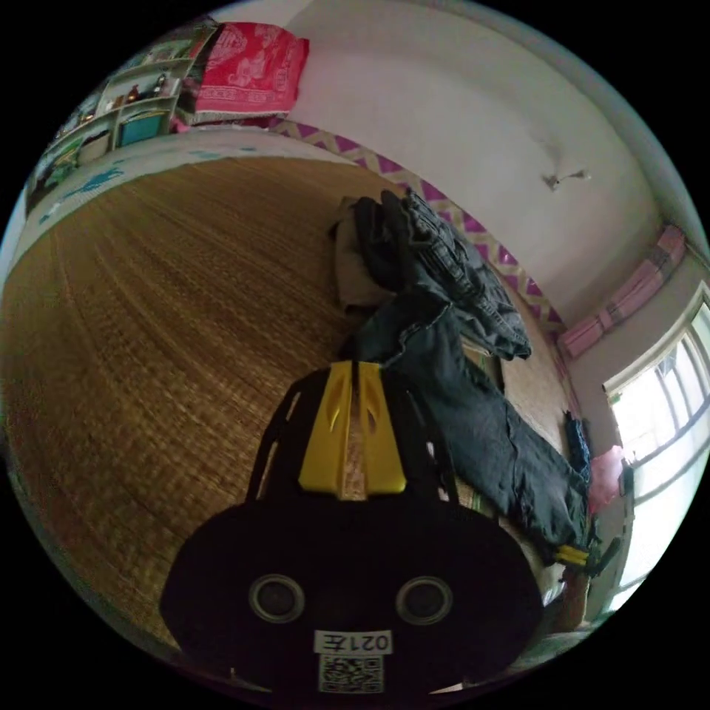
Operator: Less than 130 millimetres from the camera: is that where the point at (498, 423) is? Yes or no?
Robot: No.
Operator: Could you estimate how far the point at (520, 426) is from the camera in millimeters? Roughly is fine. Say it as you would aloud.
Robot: Three hundred forty-seven millimetres.
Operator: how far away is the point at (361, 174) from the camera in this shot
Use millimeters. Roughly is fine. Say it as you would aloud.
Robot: Eight hundred eighty-two millimetres.
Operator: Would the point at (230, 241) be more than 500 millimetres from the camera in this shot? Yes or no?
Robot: No.
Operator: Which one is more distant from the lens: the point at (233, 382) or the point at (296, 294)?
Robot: The point at (296, 294).
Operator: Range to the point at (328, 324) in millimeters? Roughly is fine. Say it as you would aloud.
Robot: Two hundred thirty-seven millimetres.
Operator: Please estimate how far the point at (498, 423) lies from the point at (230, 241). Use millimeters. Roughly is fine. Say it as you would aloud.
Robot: Four hundred ninety-eight millimetres.
